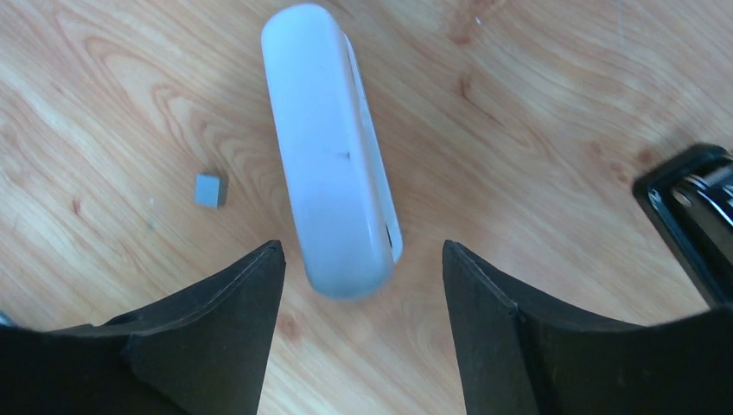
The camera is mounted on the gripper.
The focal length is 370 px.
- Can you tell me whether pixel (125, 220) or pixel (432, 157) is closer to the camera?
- Pixel (432, 157)
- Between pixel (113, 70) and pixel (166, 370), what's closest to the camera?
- Pixel (166, 370)
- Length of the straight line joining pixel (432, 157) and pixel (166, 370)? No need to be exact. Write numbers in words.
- Thirteen centimetres
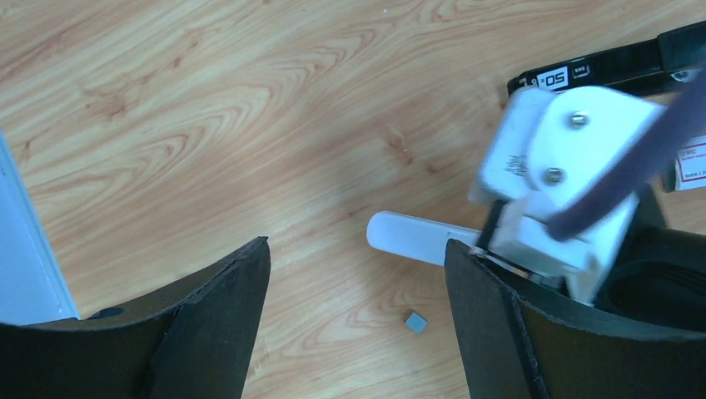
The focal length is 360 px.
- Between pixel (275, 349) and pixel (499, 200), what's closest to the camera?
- Pixel (499, 200)
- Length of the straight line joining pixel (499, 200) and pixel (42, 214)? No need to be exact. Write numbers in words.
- Forty centimetres
